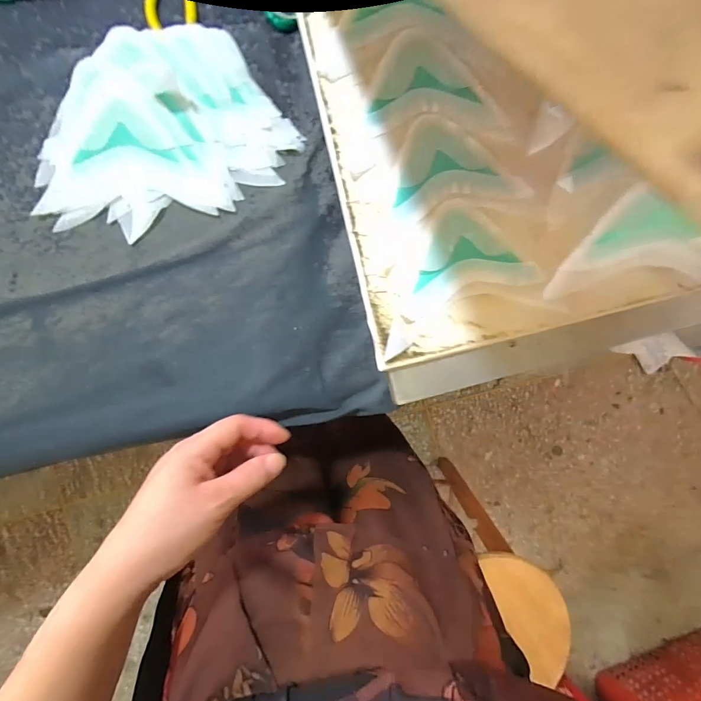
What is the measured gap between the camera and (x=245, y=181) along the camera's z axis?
454 millimetres

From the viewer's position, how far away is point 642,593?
140.3 cm

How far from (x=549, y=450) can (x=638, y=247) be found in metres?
1.133

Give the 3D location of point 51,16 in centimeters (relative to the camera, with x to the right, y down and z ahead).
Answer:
(-31.8, -35.6, 42.1)

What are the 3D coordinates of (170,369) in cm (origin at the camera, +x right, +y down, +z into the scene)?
(-20.4, 2.1, 44.7)

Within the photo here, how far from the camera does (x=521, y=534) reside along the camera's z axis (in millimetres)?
1335

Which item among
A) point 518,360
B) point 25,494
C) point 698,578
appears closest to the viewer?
point 518,360

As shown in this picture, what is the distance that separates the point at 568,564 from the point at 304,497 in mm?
1306

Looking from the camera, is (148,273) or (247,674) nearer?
(247,674)

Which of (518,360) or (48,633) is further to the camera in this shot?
(518,360)

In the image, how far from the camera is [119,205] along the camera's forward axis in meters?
0.437

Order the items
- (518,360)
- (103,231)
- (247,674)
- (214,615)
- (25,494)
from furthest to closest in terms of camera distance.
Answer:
(25,494) > (103,231) > (518,360) > (214,615) > (247,674)

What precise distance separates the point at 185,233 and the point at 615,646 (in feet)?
6.116

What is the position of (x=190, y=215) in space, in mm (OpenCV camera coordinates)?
(-179, -152, 444)

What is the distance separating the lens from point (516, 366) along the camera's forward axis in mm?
400

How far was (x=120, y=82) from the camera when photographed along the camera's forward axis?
0.406 metres

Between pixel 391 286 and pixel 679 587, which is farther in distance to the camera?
pixel 679 587

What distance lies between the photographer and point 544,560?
135.9 centimetres

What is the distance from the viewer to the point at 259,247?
18.04 inches

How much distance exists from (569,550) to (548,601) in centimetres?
84.9

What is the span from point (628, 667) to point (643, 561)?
0.358 m

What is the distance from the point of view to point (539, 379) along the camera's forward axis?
4.392 ft

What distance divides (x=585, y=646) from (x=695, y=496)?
2.179 ft
